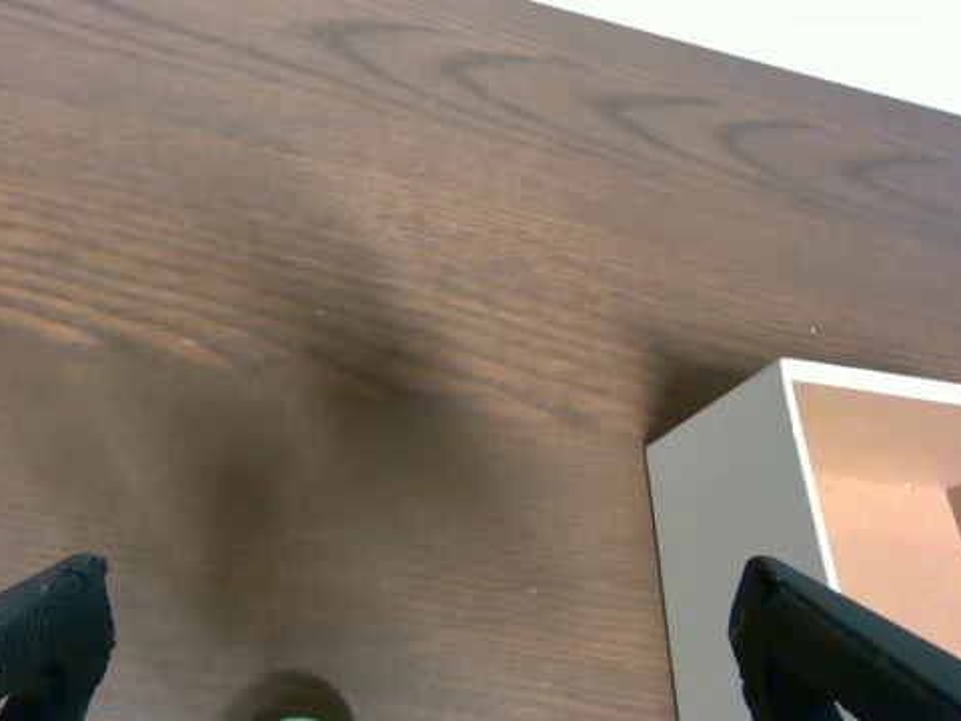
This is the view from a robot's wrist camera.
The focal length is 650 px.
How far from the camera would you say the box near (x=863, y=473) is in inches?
The box sits about 13.5in away.

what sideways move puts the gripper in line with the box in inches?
Something like 9.4in to the right.

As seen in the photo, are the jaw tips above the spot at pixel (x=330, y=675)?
Yes.

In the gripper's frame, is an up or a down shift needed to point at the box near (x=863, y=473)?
It's down.

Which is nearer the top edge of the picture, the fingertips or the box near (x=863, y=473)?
The box near (x=863, y=473) is nearer the top of the picture than the fingertips.

